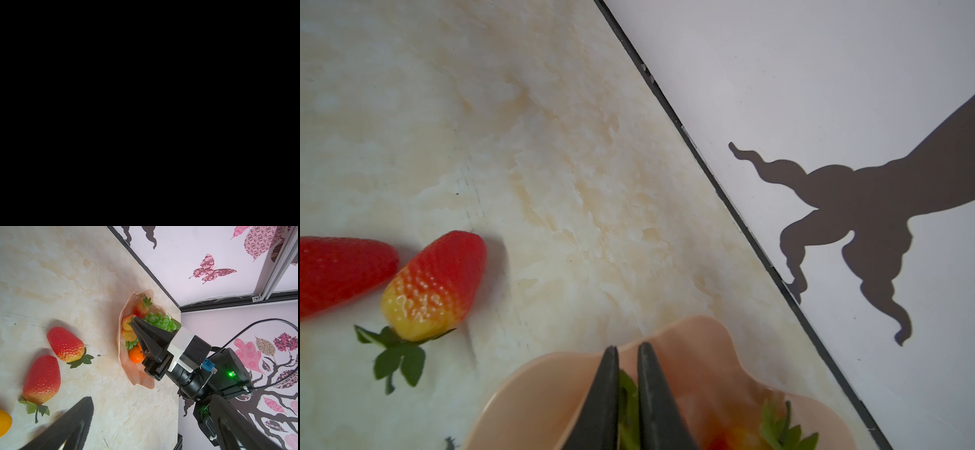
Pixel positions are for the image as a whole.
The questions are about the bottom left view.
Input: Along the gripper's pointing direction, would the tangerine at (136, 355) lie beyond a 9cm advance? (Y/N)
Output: Y
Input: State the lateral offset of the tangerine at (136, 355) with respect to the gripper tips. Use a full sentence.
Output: The horizontal offset in the image from the tool tip to the tangerine at (136, 355) is 3.7cm to the left.
